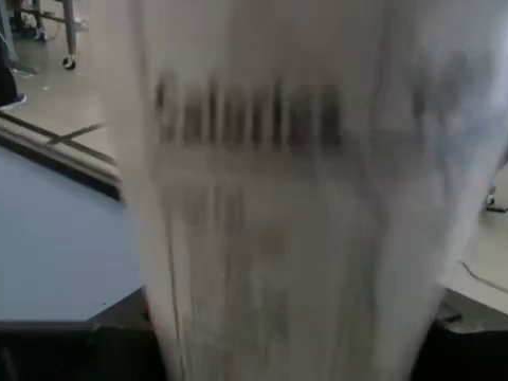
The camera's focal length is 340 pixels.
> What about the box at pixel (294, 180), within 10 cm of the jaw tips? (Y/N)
Y.
